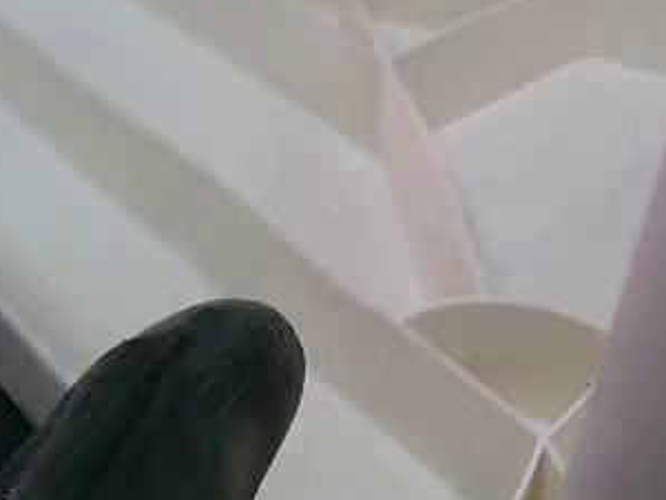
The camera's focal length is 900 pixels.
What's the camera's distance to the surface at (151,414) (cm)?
7.5
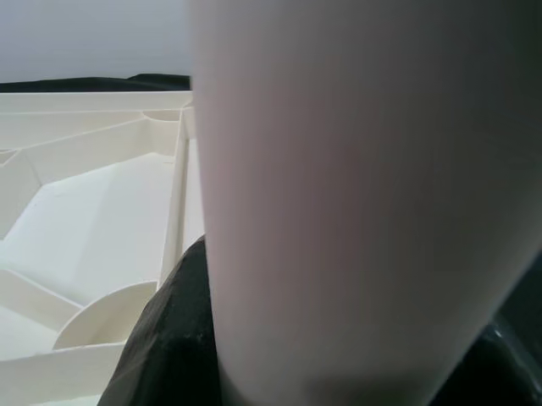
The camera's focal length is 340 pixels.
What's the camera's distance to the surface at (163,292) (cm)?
6.4
